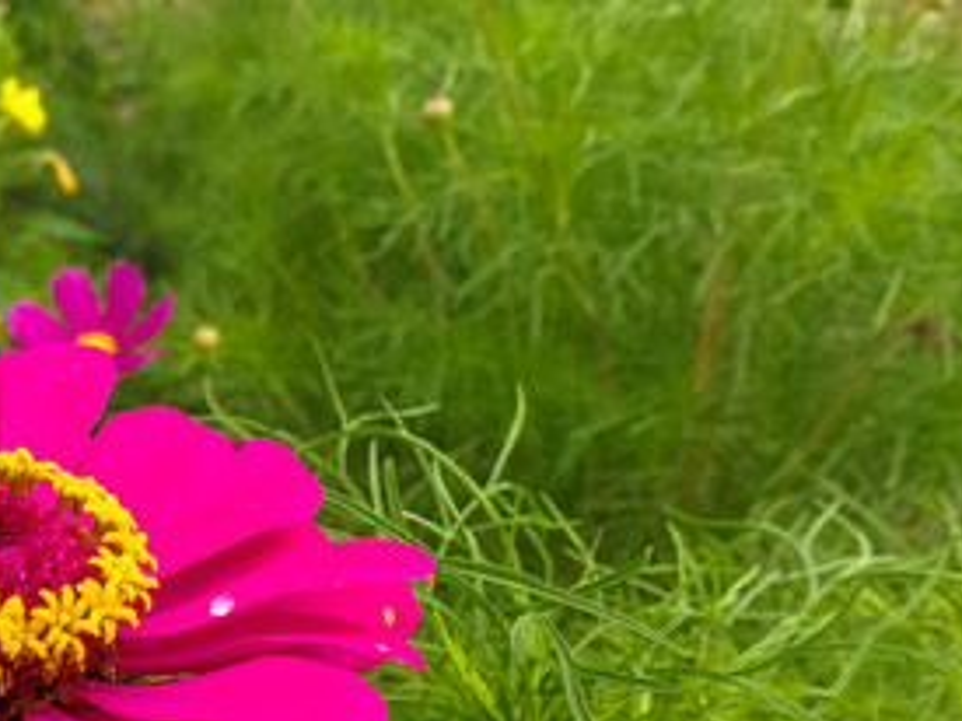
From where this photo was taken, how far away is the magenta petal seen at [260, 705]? About 0.166m
